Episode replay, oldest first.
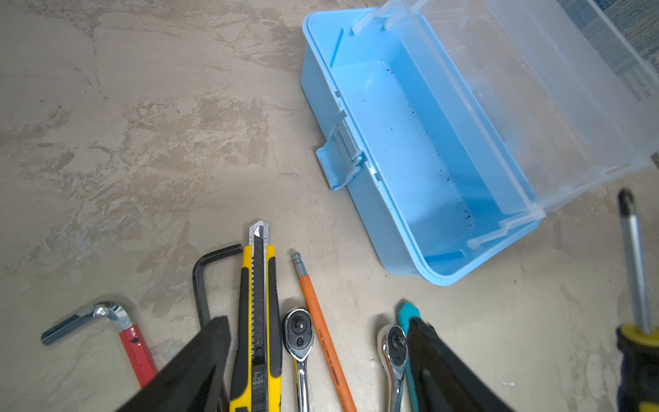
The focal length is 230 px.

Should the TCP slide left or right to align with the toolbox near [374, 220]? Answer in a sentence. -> Pretty sure it's right.
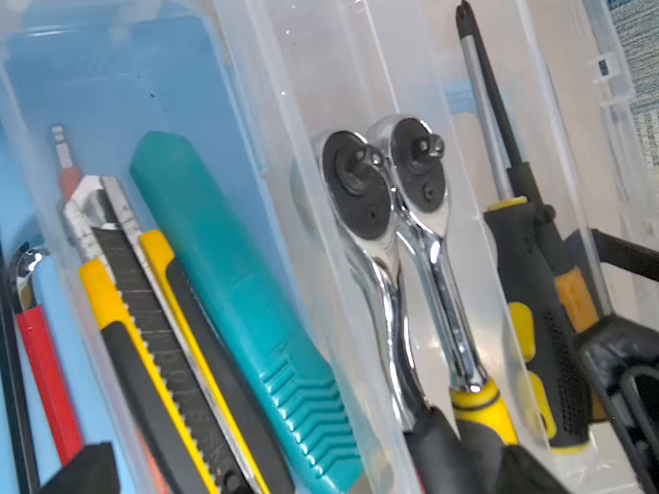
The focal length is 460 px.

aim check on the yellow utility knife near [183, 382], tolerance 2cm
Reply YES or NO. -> NO
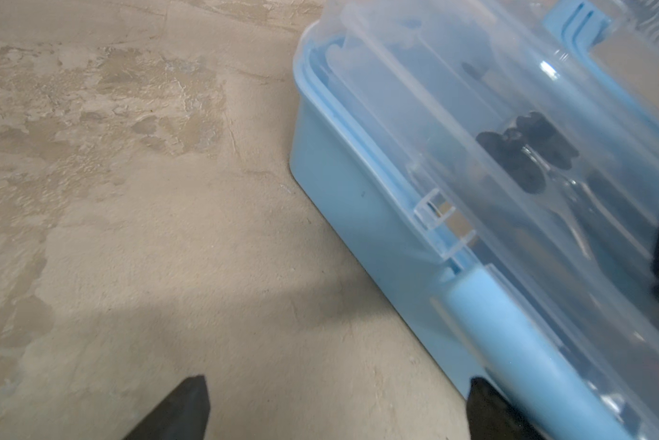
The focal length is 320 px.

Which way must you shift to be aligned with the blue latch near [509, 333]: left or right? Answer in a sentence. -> The answer is right.
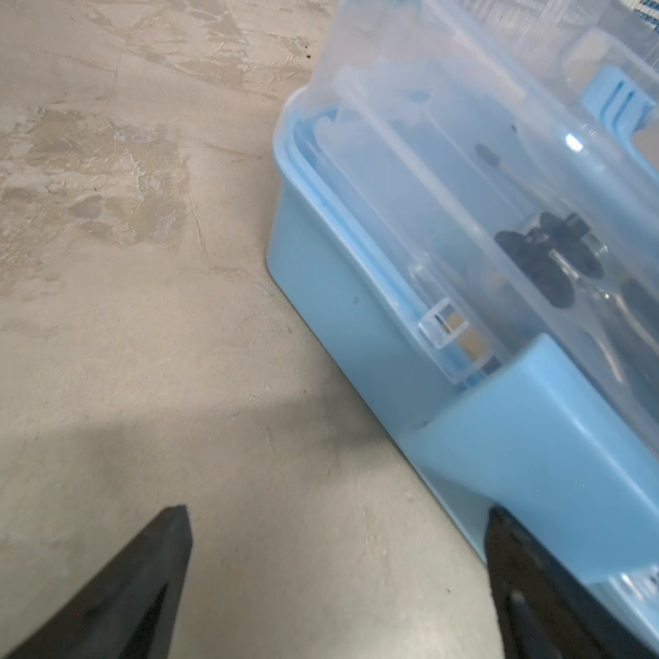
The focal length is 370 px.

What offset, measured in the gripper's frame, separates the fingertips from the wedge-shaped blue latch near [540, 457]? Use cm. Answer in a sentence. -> That's 4.9cm to the right, 2.2cm up and 0.1cm forward.
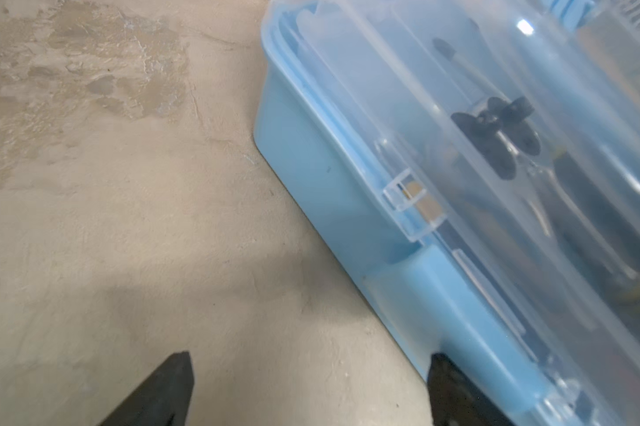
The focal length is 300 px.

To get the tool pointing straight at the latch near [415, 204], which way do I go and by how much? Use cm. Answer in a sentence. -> Move 3.9cm to the right and 4.1cm up.
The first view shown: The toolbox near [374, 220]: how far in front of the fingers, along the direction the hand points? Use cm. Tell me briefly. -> 13.0cm in the pointing direction.
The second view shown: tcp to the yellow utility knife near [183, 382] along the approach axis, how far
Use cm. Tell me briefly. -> 4.6cm forward.
